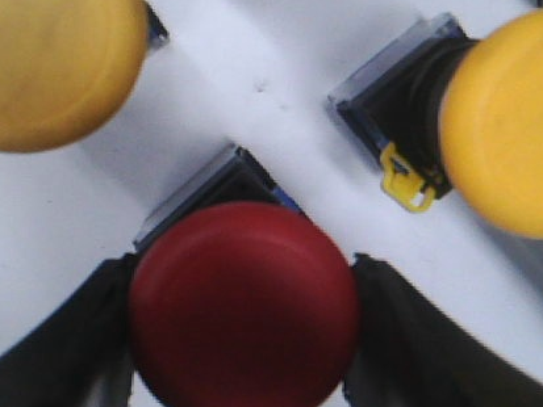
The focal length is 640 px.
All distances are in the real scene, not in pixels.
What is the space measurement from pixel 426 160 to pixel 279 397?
0.065m

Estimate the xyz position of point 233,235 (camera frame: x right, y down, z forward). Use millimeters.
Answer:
(-6, 5, 106)

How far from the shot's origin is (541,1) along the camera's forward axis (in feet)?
0.580

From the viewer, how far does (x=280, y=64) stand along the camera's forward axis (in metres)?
0.173

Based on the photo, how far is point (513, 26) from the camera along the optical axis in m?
0.106

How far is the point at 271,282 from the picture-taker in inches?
4.19

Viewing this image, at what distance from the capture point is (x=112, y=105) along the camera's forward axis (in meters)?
0.097

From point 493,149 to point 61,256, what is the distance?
11.7 cm

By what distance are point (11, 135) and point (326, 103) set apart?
3.99 inches

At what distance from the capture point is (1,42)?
9.0 centimetres

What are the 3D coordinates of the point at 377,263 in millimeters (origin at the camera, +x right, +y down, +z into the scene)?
(19, 11, 119)

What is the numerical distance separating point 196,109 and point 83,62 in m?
0.080

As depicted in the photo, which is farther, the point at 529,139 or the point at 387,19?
the point at 387,19

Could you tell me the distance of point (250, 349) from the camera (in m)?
0.107

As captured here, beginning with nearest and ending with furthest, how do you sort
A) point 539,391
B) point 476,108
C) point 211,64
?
point 539,391
point 476,108
point 211,64

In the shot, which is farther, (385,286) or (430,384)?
(385,286)

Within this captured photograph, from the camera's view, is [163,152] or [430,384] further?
[163,152]

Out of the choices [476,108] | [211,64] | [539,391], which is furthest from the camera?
[211,64]

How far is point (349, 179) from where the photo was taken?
7.21 inches

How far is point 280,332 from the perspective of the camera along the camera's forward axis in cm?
10.7

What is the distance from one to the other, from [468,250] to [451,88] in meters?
0.095

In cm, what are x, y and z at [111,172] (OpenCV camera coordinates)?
(-4.3, -0.8, 17.2)

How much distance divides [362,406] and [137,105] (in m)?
0.096
